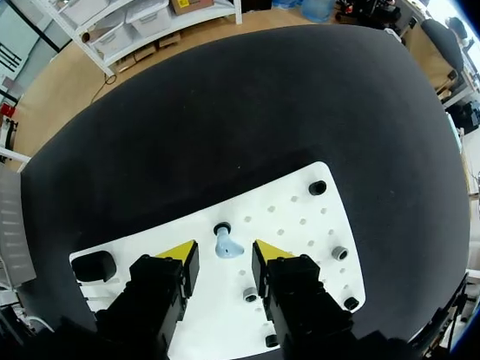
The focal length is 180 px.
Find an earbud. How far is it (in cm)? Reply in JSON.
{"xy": [227, 248], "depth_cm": 10.4}
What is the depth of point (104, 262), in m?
0.116
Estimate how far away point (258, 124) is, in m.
0.157
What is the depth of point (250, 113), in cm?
16.0
